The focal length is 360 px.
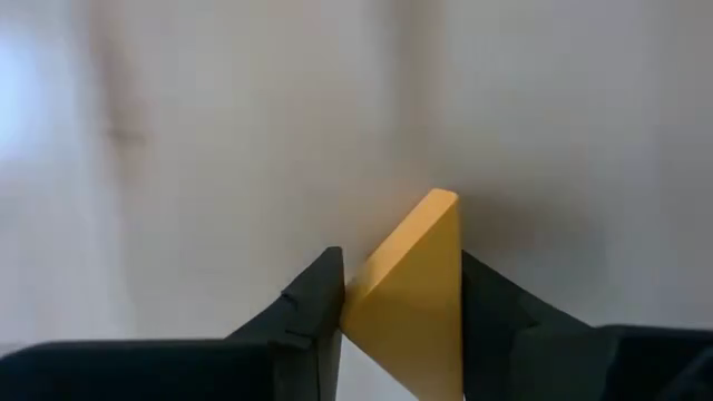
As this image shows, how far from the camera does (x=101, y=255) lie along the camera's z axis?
0.127 meters

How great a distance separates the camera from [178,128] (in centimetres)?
11.9

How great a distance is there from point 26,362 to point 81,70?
0.122 metres

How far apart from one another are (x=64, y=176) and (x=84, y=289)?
0.041 metres

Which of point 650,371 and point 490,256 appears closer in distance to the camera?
point 650,371

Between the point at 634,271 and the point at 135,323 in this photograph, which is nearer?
the point at 634,271

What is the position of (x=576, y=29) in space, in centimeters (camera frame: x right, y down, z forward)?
(6.3, -5.0, 10.2)

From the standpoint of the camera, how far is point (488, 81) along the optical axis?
0.350 ft

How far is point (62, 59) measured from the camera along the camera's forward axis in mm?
121

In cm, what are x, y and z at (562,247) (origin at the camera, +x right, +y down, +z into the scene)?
(6.2, 1.3, 10.9)

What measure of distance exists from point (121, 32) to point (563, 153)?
0.478ft

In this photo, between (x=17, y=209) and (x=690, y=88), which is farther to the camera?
(x=17, y=209)

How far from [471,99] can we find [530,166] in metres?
0.027

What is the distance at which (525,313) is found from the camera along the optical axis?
0.066m

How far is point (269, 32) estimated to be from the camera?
0.113 m

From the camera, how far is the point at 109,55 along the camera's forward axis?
119mm

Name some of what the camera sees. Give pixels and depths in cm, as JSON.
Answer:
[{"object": "orange block", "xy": [412, 295], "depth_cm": 8.4}]

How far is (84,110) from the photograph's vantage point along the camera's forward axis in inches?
4.81
